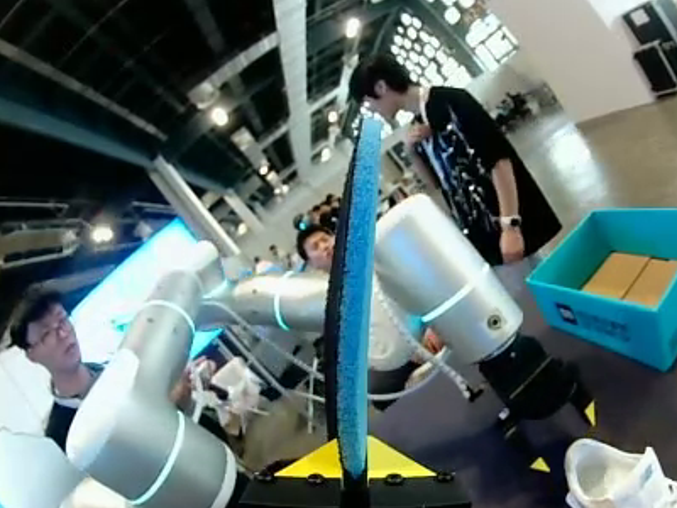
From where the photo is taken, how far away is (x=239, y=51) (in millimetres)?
5109

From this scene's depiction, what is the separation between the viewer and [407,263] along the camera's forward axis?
36.0 centimetres

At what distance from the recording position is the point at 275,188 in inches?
295.93

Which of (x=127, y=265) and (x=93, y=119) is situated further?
(x=93, y=119)

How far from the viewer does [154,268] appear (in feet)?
5.65

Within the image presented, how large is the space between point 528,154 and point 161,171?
6.65 metres

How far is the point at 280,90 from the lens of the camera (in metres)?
6.76

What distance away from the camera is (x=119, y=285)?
1.62 m

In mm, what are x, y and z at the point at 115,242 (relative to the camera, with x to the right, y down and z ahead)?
(-4320, -367, 5979)

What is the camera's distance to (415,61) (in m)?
6.95

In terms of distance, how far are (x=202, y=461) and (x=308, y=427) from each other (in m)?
2.93

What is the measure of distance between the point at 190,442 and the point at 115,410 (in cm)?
8.4

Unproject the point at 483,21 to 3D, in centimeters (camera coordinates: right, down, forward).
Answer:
(247.6, -434.5, 507.3)

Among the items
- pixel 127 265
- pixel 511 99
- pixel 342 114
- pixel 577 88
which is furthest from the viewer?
pixel 342 114

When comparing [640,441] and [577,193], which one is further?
[577,193]

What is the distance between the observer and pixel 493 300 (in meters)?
0.35

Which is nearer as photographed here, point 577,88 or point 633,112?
point 633,112

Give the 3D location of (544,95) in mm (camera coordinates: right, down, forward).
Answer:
(3618, -3037, 5252)

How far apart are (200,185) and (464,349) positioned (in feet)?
24.54

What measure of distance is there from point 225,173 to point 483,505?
771.6 centimetres

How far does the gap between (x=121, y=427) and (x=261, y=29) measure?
6.14 m

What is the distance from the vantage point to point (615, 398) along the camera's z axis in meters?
0.44

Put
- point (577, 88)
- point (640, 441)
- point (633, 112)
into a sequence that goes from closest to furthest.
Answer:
1. point (640, 441)
2. point (633, 112)
3. point (577, 88)
